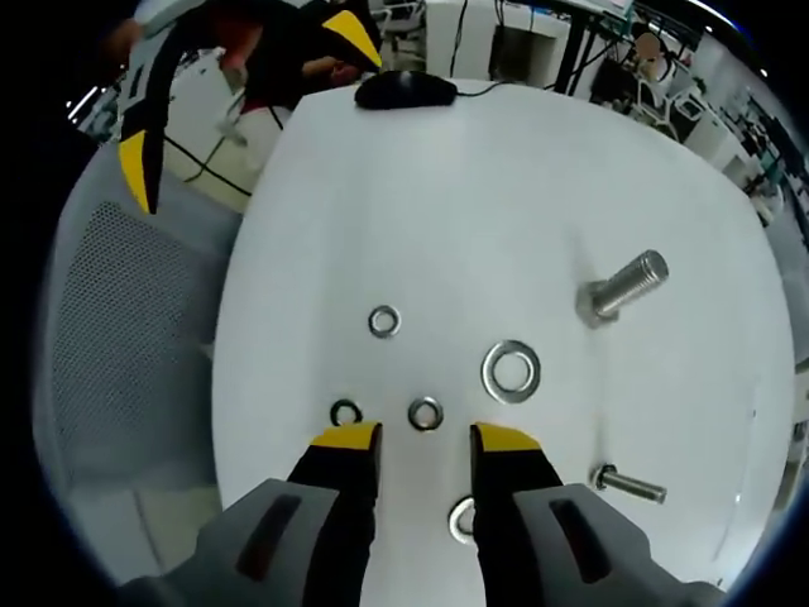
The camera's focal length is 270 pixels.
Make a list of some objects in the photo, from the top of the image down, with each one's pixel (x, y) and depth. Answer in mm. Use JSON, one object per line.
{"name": "black computer mouse", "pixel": [387, 90], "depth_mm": 206}
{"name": "metal bolt", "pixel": [598, 302], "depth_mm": 132}
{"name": "metal washer", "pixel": [377, 312], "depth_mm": 153}
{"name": "metal washer", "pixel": [504, 347], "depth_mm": 143}
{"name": "metal washer", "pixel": [465, 503], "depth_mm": 115}

